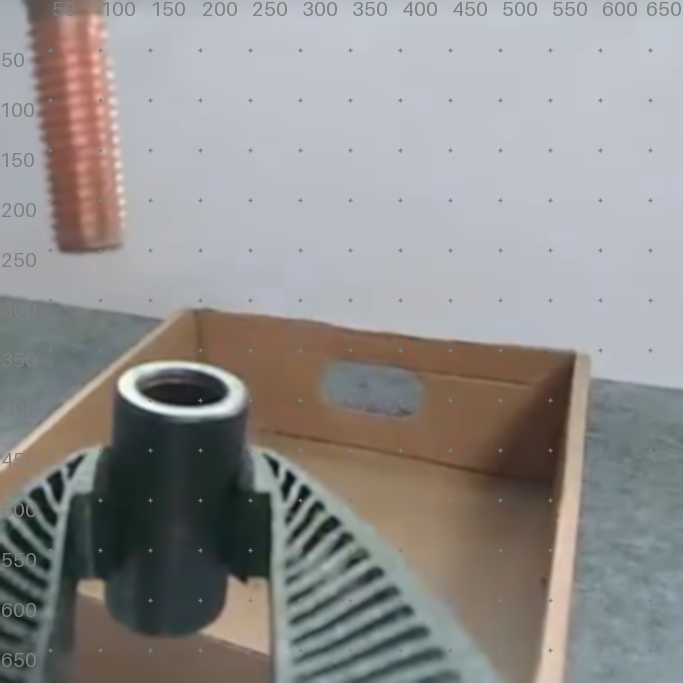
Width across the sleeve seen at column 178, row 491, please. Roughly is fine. 2 centimetres.
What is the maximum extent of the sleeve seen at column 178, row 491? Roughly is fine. 4 centimetres.
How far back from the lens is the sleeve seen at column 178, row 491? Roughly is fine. 11 centimetres.
